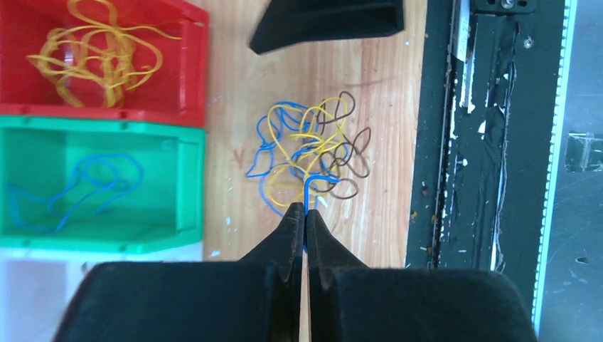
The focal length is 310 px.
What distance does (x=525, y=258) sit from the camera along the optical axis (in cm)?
35.9

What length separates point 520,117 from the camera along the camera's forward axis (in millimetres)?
349

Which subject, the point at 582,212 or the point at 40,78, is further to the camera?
the point at 582,212

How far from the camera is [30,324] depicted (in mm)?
316

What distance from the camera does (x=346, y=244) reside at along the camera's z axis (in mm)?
362

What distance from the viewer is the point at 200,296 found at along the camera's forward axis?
0.032 meters

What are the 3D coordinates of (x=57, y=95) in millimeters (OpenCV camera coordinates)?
(-273, -87, 333)

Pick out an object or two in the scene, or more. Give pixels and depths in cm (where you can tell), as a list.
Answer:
- single blue cable [307,191]
- green bin [188,178]: 31.5 cm

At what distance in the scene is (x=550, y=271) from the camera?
361 mm

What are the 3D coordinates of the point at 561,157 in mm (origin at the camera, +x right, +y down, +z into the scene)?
(295, -20, 352)

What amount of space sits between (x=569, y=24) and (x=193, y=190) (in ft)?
1.492

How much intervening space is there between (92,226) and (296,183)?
0.224m

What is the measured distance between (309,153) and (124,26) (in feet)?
0.795

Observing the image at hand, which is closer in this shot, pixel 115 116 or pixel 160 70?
pixel 115 116

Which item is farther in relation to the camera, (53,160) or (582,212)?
(582,212)

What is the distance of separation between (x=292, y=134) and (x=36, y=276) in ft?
1.014

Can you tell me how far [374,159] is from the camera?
35.5 cm

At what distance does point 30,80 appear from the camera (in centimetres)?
30.0
